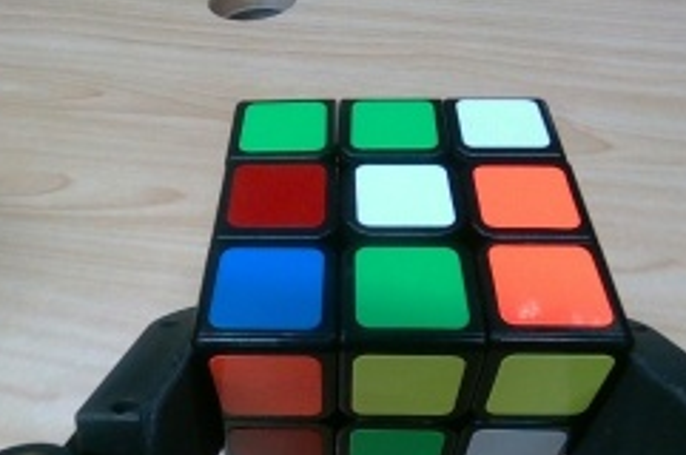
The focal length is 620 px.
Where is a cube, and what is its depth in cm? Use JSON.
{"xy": [414, 331], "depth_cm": 7.6}
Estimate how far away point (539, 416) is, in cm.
8.5
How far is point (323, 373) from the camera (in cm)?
7.9
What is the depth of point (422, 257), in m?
0.082
